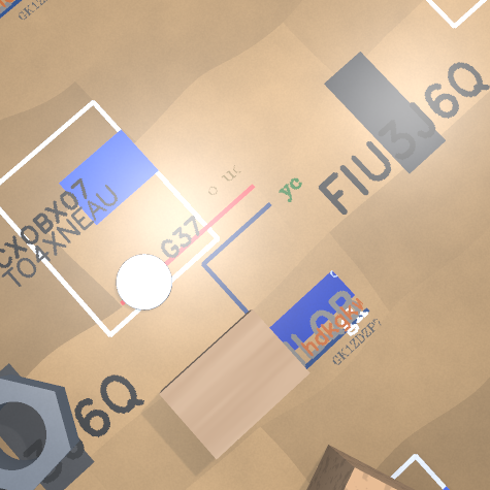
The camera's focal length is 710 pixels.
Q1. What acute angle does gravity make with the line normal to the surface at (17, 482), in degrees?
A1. 0

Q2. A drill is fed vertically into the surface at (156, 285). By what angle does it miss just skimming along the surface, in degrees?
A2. 90

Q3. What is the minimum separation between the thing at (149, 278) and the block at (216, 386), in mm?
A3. 26

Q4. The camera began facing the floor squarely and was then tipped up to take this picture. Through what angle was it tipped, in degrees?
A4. 8

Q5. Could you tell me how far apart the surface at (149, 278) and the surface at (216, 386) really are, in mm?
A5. 52

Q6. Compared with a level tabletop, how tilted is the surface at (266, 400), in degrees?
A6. 0

